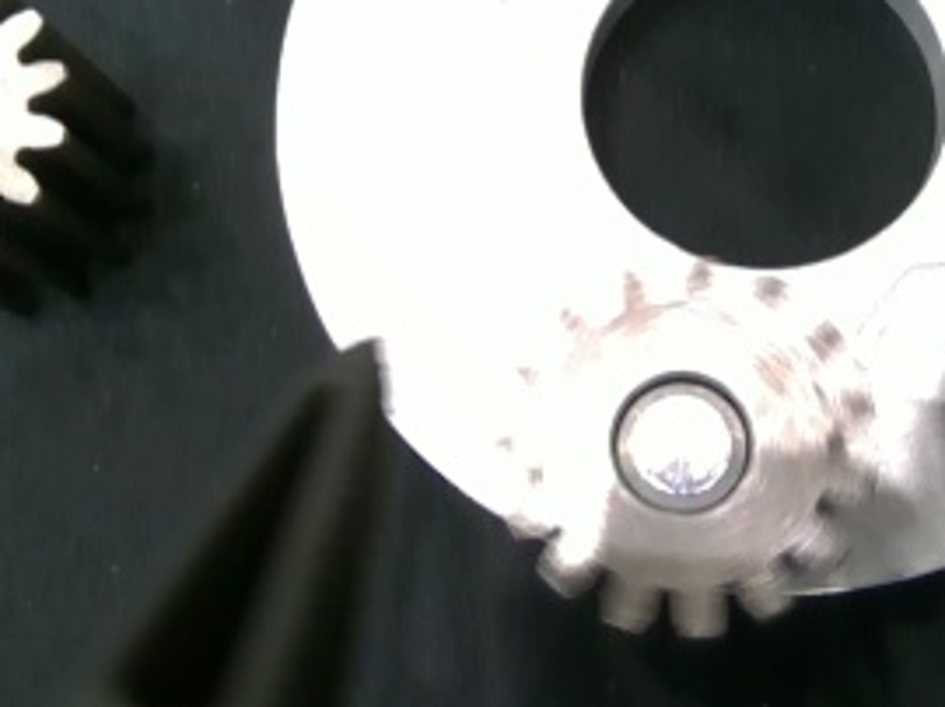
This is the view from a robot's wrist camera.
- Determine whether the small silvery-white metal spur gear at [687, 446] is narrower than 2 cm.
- no
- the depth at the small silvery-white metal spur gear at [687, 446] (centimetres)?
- around 12.0 cm
